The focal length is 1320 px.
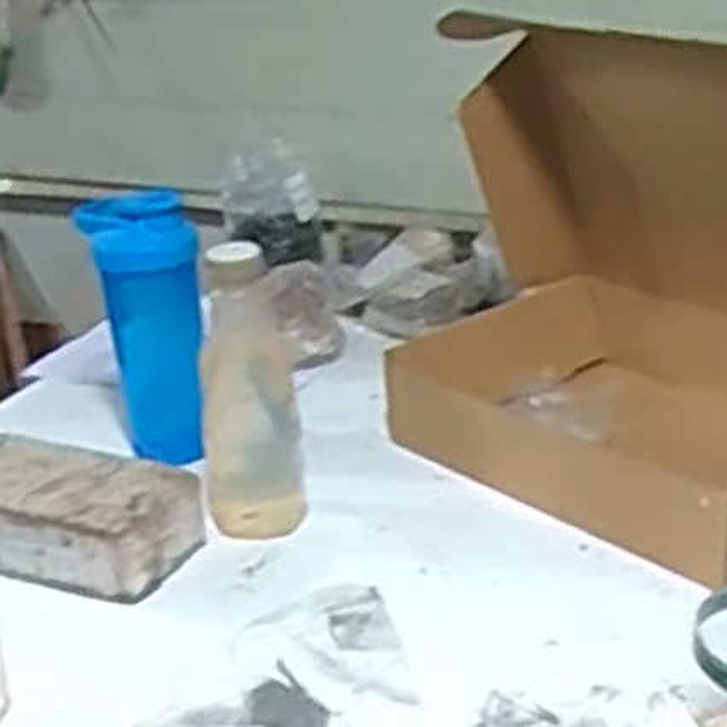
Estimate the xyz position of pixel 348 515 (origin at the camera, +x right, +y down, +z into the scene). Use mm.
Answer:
(-12, 125, 1083)

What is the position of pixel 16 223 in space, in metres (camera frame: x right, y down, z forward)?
(-0.544, -0.217, 2.108)

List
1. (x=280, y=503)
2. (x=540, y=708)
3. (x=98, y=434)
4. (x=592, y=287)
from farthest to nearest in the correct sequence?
(x=98, y=434) > (x=592, y=287) > (x=280, y=503) > (x=540, y=708)

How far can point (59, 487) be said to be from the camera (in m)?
1.04

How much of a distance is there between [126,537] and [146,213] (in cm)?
30.0

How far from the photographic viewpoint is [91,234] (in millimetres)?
1163

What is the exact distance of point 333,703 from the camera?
2.607ft

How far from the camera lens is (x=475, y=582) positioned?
968 millimetres

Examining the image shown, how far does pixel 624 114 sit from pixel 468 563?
1.272 feet

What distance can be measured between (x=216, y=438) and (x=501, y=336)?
306 mm

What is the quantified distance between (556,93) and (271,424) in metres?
0.37

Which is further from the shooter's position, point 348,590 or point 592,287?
point 592,287

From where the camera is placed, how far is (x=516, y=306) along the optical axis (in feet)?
4.15

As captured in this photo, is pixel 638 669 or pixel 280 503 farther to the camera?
pixel 280 503

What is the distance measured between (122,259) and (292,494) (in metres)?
0.26

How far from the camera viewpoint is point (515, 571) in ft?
3.19

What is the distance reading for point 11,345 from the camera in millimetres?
2158

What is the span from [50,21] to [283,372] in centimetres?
87.6

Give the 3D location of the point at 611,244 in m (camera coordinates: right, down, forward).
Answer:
(0.231, -0.110, 1.230)

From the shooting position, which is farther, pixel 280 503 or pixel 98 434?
pixel 98 434

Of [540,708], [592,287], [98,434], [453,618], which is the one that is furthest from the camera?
[98,434]

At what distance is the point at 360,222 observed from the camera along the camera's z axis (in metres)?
1.61

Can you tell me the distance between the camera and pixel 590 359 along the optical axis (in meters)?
1.27
